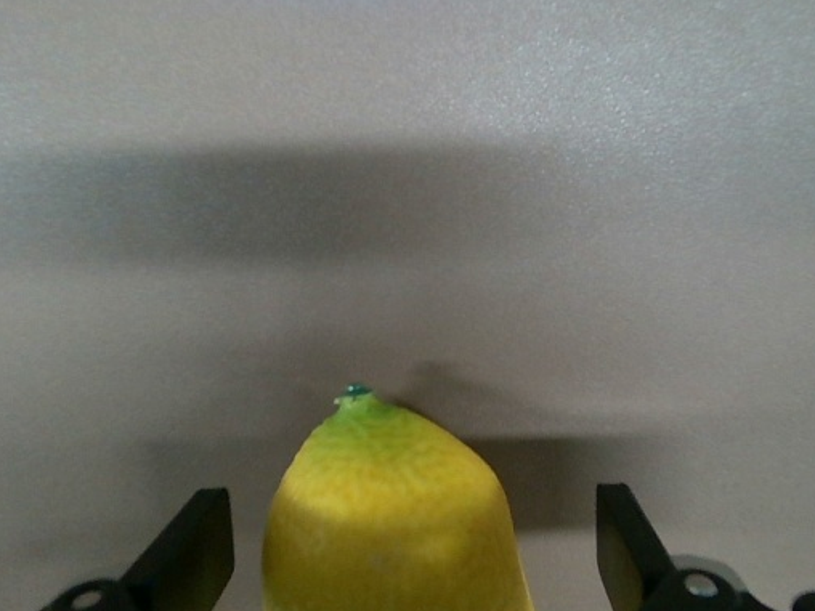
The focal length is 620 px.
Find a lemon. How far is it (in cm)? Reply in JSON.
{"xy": [390, 542], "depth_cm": 12.4}
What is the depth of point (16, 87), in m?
0.152
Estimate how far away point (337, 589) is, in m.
0.121
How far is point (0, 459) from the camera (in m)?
0.172
